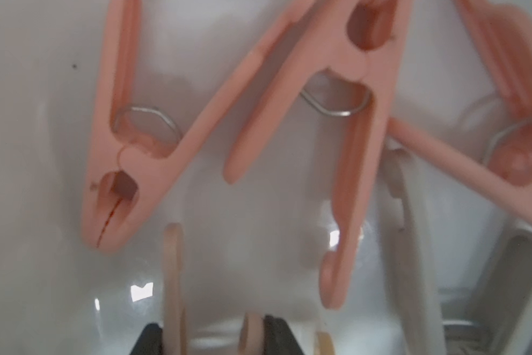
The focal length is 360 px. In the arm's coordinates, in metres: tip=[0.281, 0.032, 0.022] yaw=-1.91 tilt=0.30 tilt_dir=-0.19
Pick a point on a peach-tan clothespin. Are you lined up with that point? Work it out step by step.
Peach-tan clothespin: pixel (173, 290)
Where the gripper would land: (215, 315)
Offset right in the picture ≈ -0.011 m
Offset up in the picture ≈ 0.013 m
Picture right, in the arm's axes = (cos(yaw), sin(yaw)) = (cos(-1.91), sin(-1.91)) = (-0.333, -0.943)
Picture up, in the arm's axes = (-sin(yaw), cos(yaw)) = (0.943, -0.333)
Move = offset right * picture right + offset up * picture up = -0.011 * (-0.333, -0.943) + 0.013 * (0.943, -0.333) = (0.016, 0.006) m
Target = tip + move = (0.281, 0.032) + (0.016, 0.006) = (0.297, 0.038) m
Length of the move = sqrt(0.016^2 + 0.006^2) = 0.017 m
Lined up (within 0.02 m)? 0.017 < 0.02, so yes
